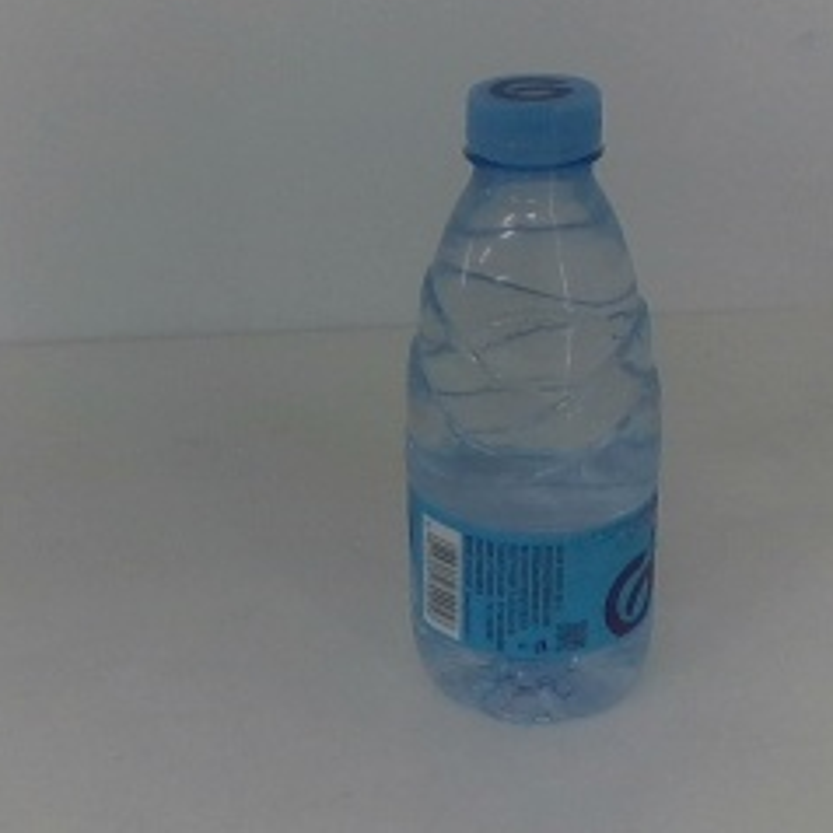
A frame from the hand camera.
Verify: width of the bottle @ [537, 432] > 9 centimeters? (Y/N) N
